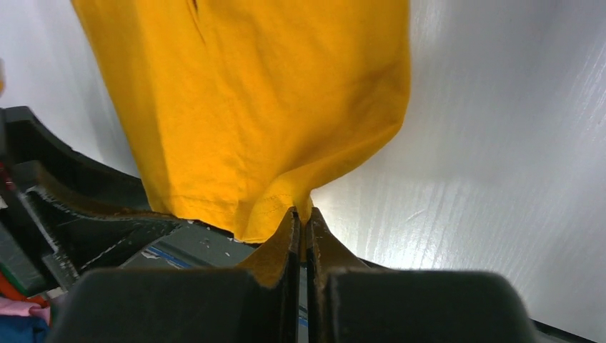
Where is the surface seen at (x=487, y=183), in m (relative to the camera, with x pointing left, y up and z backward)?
(-0.081, -0.004, -0.137)

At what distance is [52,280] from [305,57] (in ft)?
0.68

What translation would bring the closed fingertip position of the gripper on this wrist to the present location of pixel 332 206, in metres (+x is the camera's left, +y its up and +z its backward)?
(-0.016, 0.000, -0.032)

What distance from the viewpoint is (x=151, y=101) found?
0.21 metres

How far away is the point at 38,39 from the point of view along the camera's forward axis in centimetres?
23.1

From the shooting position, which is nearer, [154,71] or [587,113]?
[587,113]

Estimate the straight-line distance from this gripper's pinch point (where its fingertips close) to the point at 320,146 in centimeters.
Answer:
3.7

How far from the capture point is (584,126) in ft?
0.37

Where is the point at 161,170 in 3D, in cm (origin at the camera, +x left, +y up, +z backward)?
(11.1, 0.4, -23.5)

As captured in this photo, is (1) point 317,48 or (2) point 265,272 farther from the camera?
(1) point 317,48

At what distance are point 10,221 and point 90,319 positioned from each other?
187mm

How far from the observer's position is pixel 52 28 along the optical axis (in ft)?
0.72

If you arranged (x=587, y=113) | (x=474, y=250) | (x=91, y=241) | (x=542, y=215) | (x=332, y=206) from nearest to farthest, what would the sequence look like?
1. (x=587, y=113)
2. (x=542, y=215)
3. (x=474, y=250)
4. (x=332, y=206)
5. (x=91, y=241)

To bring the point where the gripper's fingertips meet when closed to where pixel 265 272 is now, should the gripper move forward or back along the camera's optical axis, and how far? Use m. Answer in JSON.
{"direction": "back", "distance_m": 0.077}

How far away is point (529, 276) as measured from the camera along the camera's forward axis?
14.8cm

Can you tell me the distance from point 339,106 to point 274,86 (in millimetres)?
36

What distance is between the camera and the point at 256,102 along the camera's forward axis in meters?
0.17

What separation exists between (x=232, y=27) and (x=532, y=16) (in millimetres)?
125

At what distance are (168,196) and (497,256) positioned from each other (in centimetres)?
22.5

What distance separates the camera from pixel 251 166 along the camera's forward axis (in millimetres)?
191

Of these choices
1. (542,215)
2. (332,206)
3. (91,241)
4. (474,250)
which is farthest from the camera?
(91,241)

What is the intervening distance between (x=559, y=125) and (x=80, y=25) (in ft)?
0.90

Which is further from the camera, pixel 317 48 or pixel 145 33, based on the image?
pixel 145 33

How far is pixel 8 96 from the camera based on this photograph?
296mm

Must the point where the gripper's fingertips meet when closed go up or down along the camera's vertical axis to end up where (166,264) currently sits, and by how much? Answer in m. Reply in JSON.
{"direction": "down", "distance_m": 0.069}

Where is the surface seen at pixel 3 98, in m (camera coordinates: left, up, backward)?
(0.298, 0.076, -0.302)

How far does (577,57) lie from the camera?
0.342 feet
